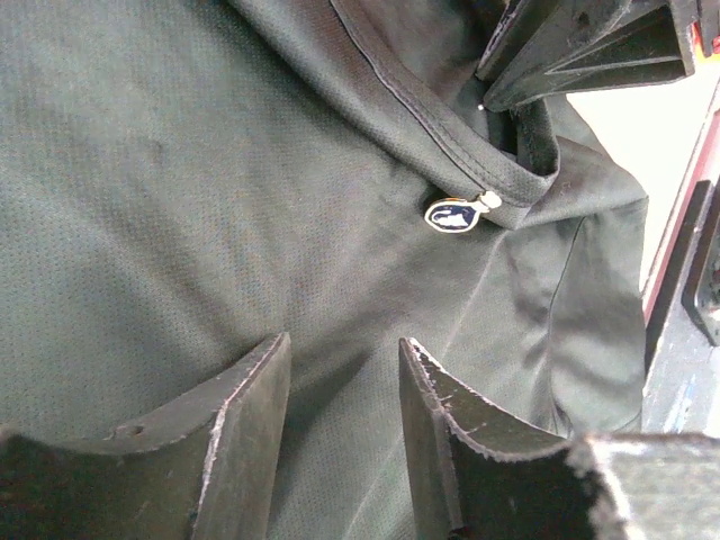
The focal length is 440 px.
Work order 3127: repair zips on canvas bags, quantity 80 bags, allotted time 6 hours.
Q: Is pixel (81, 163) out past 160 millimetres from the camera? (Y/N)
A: N
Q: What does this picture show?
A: A close-up of dark grey fabric with a folded, stitched edge and a small gold-rimmed dark oval charm, with black gripper fingers at the bottom and another black jaw-like part at the top right.
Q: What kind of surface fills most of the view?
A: Most of the view is filled by dark grey woven fabric.
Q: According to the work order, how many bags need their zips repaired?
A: 80 bags
